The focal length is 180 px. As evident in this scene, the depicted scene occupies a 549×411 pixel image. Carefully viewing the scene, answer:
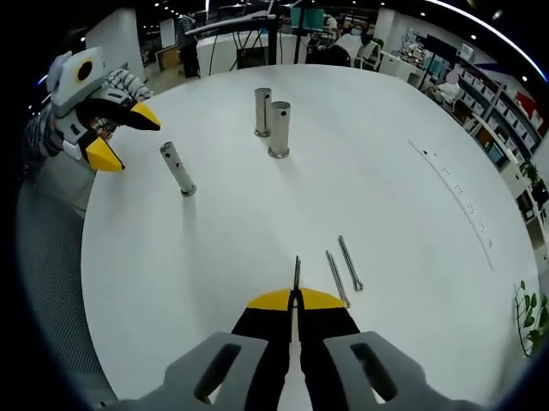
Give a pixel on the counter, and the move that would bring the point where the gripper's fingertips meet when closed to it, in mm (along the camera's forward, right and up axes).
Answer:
[214, 257], offset (20, -66, 20)

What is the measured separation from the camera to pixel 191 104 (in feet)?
0.951

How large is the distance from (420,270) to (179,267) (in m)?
0.239

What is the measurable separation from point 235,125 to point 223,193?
0.421ft

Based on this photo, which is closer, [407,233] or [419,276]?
[419,276]

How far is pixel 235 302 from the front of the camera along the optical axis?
127 millimetres

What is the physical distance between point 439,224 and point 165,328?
327 mm

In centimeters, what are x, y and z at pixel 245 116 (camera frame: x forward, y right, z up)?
(25.8, -6.3, 14.7)

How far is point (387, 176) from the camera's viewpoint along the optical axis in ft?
0.685

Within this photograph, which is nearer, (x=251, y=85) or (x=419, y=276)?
(x=419, y=276)

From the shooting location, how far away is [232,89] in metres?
0.322

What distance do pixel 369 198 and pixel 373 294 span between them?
104 mm

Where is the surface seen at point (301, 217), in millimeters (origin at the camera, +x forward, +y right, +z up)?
(171, 15, -7)

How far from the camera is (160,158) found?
0.205 m

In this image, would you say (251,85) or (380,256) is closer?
(380,256)

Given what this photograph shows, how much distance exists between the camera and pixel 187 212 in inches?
6.52

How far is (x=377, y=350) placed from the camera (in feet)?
0.141

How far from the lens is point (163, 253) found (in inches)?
5.57
